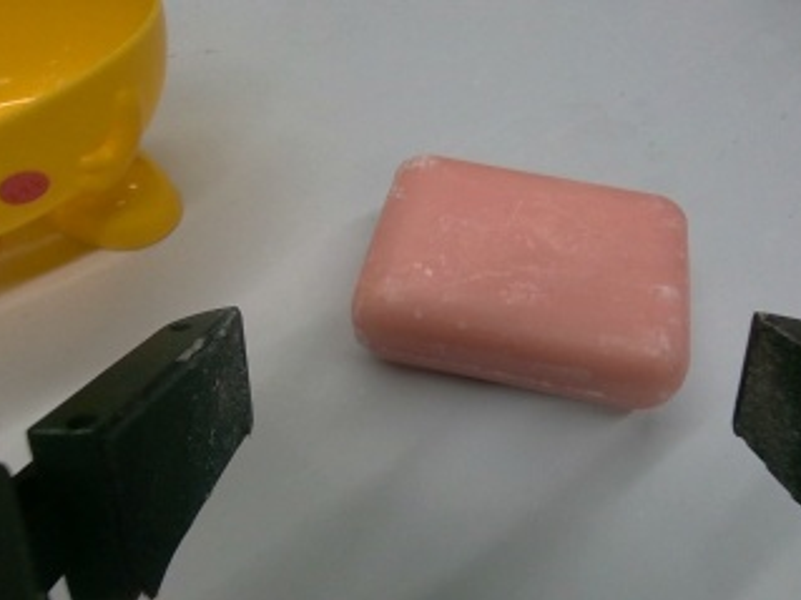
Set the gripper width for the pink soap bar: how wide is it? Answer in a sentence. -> I'd put it at 0.052 m.
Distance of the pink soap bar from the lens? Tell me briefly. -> 0.123 m.
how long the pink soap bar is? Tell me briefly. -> About 0.074 m.
